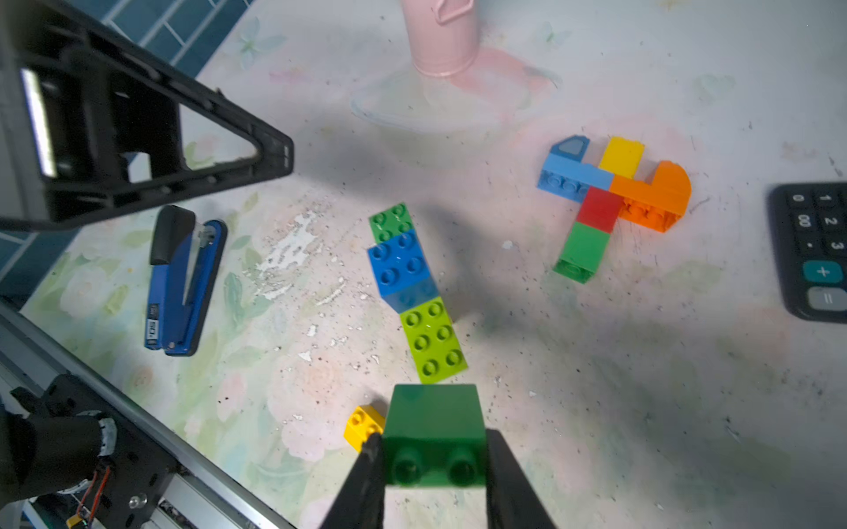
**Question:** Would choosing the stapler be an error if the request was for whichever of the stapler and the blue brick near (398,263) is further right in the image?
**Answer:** yes

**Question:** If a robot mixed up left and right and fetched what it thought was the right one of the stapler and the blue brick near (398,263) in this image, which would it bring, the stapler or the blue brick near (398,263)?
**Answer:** the stapler

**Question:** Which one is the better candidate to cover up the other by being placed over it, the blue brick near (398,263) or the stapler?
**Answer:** the stapler

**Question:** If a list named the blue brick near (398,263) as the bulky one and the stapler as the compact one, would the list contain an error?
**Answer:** yes

